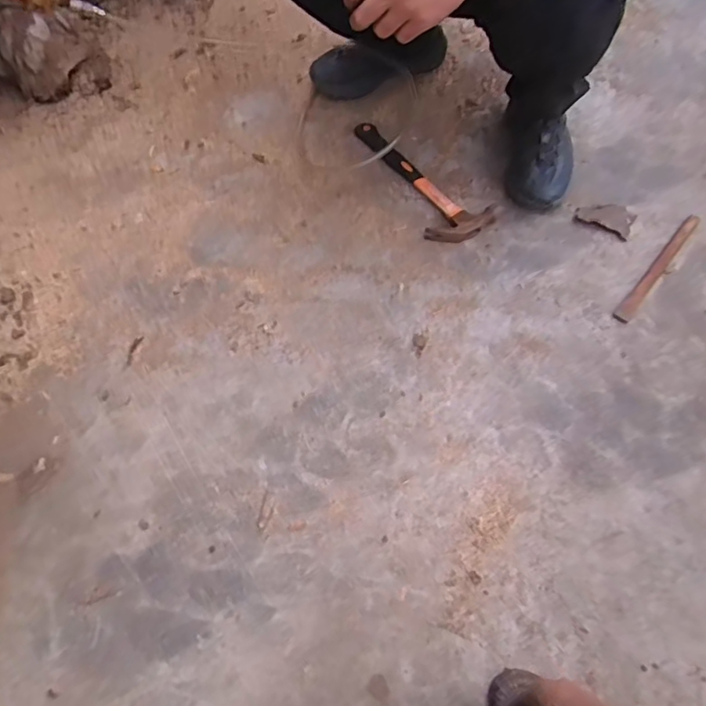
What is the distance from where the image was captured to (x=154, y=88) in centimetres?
113.0

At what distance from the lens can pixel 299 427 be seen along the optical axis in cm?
81.8

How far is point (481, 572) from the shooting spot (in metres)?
0.717

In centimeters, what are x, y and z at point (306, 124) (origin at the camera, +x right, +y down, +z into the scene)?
(-9.1, -45.3, 106.7)

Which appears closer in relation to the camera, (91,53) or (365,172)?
(365,172)

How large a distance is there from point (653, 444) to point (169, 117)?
1053 mm

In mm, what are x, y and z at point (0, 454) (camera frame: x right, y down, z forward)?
(-525, 150, 826)

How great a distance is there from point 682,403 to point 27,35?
1.348 m

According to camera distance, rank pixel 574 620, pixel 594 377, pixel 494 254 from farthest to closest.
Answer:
pixel 494 254 > pixel 594 377 > pixel 574 620

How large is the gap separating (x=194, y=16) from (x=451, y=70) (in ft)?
2.015

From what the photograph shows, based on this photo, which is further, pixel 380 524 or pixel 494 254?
pixel 494 254

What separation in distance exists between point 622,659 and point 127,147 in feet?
3.826

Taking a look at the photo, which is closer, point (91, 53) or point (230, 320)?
point (230, 320)

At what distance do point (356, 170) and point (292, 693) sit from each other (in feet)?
2.697

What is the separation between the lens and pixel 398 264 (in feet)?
3.020

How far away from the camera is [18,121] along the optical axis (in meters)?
1.122

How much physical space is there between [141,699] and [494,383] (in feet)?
2.022

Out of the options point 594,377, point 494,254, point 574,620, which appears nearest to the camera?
point 574,620

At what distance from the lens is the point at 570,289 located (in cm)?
87.5

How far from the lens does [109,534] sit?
0.765 meters

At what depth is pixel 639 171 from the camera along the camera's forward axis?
1009 mm

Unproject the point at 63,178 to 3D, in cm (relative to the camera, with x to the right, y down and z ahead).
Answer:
(-56.1, -34.0, 105.4)

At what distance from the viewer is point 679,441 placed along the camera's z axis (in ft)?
2.537
